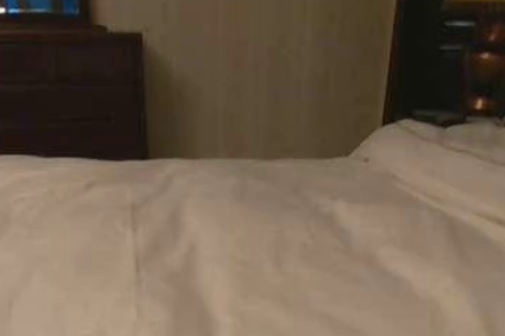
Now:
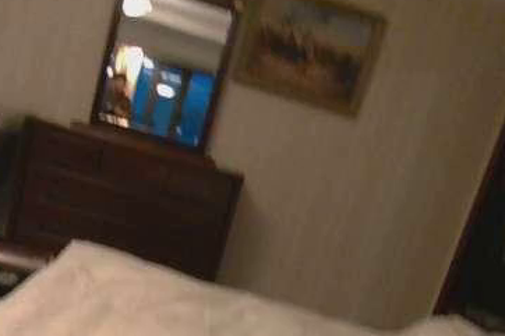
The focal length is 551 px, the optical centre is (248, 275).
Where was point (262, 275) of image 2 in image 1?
[198, 139]
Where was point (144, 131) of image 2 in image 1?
[18, 16]
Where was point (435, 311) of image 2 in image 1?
[384, 123]
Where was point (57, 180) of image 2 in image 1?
out of view
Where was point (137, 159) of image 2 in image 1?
[15, 48]
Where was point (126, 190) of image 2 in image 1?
[16, 88]
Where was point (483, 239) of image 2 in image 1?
[416, 32]
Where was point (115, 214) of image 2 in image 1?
[14, 118]
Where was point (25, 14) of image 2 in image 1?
out of view
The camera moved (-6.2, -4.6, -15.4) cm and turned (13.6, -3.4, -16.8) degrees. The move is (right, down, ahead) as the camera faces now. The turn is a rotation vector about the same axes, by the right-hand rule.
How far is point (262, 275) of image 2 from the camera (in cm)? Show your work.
In image 1: (198, 139)
Lens distortion: small
Without the rotation = (198, 139) rotated by (-13.6, 3.4, 16.8) degrees = (253, 267)
Disparity in x = 253 - 262 = -9 px, too small to triangulate
Depth by eye ≈ 350.6 cm
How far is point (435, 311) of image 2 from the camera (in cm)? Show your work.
In image 1: (384, 123)
Lens distortion: small
Without the rotation = (384, 123) rotated by (-13.6, 3.4, 16.8) degrees = (434, 304)
Disparity in y = 304 - 311 = -7 px, too small to triangulate
Depth by eye ≈ 360.8 cm
